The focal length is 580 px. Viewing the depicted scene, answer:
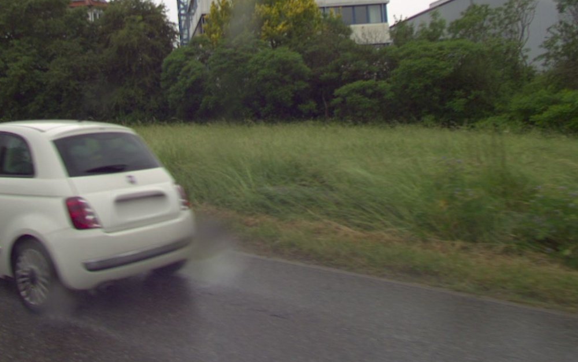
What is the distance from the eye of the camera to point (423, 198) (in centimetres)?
703

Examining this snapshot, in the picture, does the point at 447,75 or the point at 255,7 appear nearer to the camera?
the point at 447,75

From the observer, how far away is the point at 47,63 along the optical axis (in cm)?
3525

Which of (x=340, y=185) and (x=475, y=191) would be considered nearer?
(x=475, y=191)

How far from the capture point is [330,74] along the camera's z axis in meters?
30.5

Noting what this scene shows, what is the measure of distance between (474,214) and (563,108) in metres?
21.3

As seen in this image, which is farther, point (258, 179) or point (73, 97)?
point (73, 97)

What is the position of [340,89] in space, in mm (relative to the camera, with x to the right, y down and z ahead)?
(2845, -5005, 33001)

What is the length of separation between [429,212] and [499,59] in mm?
29758

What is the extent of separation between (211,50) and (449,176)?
3189cm

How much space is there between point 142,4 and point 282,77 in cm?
1241

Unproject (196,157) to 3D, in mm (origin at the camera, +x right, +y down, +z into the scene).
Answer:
(-617, -147, 3813)

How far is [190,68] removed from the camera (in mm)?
31002

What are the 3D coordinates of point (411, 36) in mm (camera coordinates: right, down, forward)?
(6868, -7994, 33635)

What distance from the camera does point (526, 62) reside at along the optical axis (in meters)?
33.5

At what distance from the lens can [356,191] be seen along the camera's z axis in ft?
23.2

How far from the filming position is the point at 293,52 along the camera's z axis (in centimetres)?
3261

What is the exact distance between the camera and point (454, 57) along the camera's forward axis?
29.9m

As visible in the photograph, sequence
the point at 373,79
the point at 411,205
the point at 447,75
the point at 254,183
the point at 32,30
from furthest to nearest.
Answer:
the point at 32,30 → the point at 373,79 → the point at 447,75 → the point at 411,205 → the point at 254,183

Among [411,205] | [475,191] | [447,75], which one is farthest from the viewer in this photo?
[447,75]

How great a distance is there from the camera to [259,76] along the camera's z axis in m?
32.2

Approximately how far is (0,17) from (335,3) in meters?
26.0

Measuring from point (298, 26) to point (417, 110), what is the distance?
915cm
